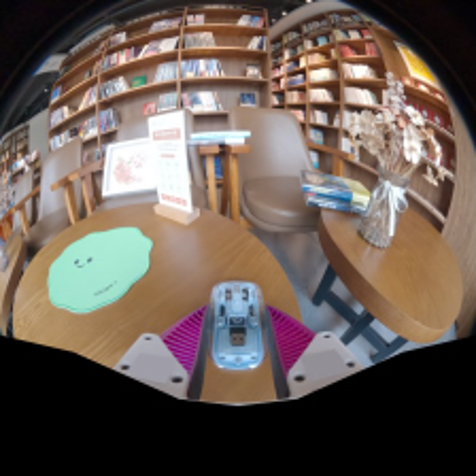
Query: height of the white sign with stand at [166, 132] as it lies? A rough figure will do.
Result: I'd say 21 centimetres.
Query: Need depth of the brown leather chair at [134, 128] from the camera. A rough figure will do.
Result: Looks like 77 centimetres.
